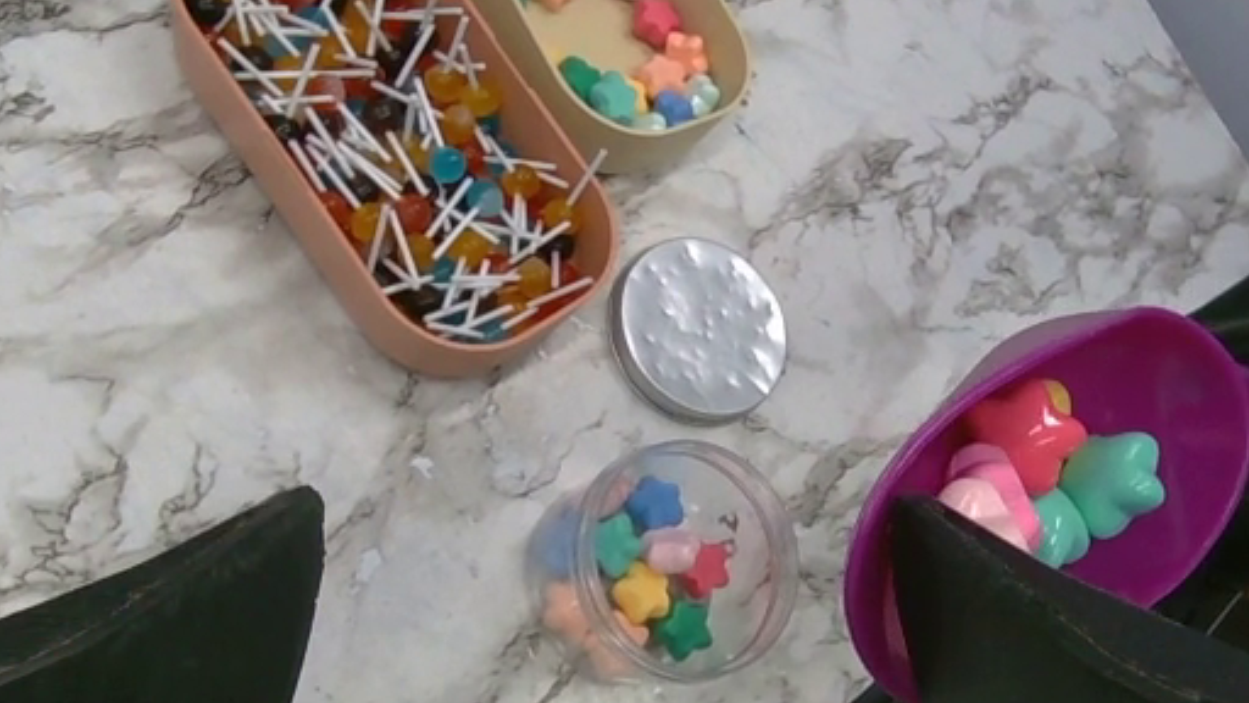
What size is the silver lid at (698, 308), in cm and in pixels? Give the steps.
Physical size ≈ 8.3 cm
Edge pixels: (698, 240), (698, 421)
Size in the image = 421 − 240 = 181 px
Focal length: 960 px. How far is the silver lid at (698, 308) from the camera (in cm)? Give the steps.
Distance = focal length × physical size / size in the image = 960 × 8.3 / 181 = 44.0 cm
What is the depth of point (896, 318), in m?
0.482
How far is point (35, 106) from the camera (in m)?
0.334
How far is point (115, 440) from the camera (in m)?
0.315
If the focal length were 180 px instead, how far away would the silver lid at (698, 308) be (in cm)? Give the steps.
Distance = focal length × physical size / size in the image = 180 × 8.3 / 181 = 8.3 cm
